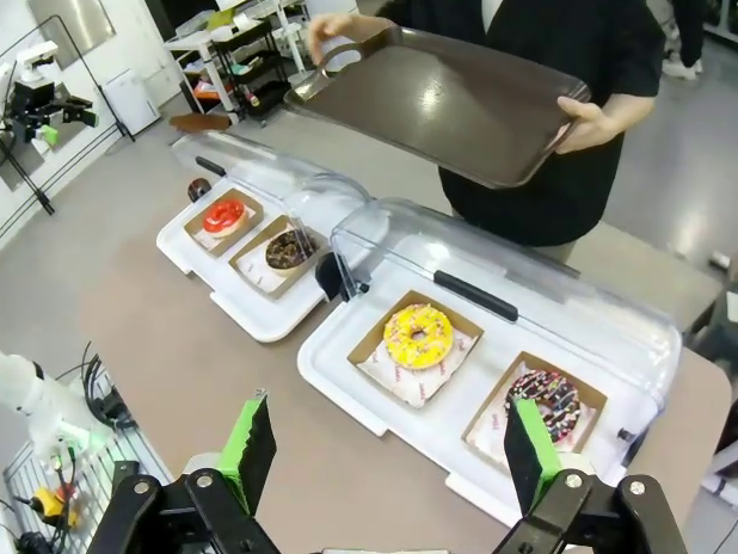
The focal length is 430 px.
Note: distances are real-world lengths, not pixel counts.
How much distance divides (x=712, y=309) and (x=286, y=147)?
248.7 centimetres

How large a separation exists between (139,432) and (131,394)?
0.571ft

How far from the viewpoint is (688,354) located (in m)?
0.495

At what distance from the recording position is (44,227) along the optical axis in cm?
294.0

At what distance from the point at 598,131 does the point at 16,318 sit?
333.0 cm

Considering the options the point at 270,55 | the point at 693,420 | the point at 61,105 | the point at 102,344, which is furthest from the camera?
the point at 270,55

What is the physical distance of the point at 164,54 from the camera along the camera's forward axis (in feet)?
11.296

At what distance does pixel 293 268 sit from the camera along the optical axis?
0.716 m

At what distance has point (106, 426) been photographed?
0.780 meters

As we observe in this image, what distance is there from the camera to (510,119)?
532 millimetres

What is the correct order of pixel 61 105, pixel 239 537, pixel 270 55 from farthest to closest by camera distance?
pixel 270 55, pixel 61 105, pixel 239 537

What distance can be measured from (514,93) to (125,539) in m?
0.634

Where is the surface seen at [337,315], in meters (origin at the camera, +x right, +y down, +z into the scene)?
(-0.047, 0.057, 0.637)

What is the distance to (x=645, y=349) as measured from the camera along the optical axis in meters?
0.386

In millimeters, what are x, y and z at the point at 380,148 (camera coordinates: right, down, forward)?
(66, -743, 2439)

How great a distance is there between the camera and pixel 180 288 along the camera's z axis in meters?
0.791

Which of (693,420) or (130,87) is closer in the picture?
(693,420)

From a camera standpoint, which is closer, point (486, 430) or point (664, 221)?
point (486, 430)

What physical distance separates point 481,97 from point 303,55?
3243 millimetres

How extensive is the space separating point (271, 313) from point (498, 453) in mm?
409

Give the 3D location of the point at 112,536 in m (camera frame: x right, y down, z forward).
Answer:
(-0.055, 0.055, 0.069)

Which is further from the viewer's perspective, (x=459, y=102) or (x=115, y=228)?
(x=115, y=228)

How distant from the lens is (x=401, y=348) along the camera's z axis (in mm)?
572
